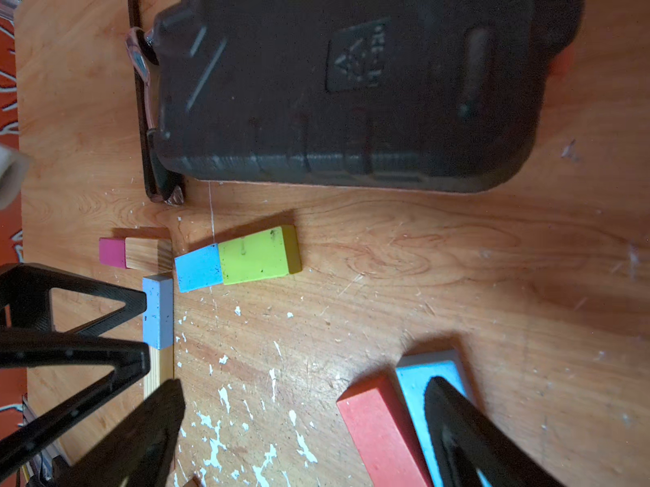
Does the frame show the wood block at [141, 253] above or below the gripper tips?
Above.
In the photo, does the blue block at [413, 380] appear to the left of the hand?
No.
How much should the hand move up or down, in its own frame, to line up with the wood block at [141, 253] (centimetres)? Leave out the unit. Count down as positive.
4.4
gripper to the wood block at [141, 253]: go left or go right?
left
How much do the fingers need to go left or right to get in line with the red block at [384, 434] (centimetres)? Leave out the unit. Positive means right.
3.9
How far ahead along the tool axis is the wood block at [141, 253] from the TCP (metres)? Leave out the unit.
0.169
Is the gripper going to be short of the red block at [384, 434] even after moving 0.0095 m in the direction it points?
Yes.
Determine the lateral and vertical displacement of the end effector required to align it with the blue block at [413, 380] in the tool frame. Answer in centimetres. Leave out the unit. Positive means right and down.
[5.1, 2.8]
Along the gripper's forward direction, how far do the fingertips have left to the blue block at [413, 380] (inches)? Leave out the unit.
1.1
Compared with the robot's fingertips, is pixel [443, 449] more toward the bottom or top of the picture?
Bottom.
